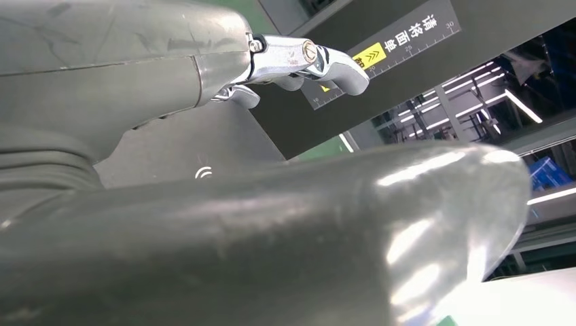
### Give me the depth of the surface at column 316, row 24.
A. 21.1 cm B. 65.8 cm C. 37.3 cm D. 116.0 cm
C.

